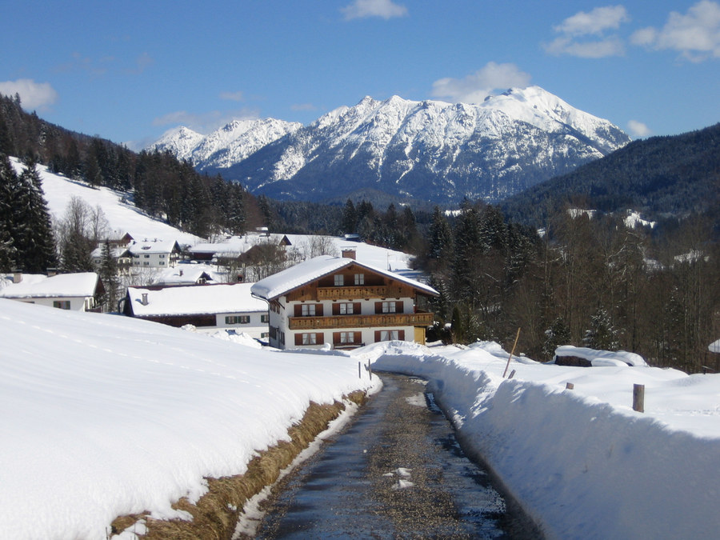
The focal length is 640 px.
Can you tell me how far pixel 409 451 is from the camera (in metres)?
15.8

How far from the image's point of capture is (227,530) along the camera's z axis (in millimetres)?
9633

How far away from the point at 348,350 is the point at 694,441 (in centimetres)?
5097

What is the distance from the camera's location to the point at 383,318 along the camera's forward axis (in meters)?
59.0

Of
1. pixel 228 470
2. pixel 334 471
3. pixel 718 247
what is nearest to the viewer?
pixel 228 470

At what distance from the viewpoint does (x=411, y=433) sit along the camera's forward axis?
1847 centimetres

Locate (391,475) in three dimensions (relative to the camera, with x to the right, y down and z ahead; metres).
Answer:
(0.65, 4.24, 13.30)

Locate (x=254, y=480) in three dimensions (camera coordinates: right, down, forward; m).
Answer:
(-1.90, 3.80, 11.63)

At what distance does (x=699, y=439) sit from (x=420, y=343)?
2106 inches

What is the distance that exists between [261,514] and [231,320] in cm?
6565

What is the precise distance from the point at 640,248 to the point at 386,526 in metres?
51.8

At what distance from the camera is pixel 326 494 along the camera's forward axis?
12047 millimetres

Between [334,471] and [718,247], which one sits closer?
[334,471]

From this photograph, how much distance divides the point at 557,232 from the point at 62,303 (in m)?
53.0

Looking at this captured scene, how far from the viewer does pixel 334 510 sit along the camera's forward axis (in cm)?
1105

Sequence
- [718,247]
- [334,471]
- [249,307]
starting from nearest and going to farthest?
[334,471] → [718,247] → [249,307]

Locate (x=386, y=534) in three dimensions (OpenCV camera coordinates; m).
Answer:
(0.41, 4.03, 9.80)

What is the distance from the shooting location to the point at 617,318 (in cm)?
5784

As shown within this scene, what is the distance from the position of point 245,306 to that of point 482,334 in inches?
1138

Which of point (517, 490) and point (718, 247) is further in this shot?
point (718, 247)

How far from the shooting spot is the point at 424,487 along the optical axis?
1241 cm

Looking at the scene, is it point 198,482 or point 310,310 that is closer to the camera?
point 198,482

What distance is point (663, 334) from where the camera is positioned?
55.3 m
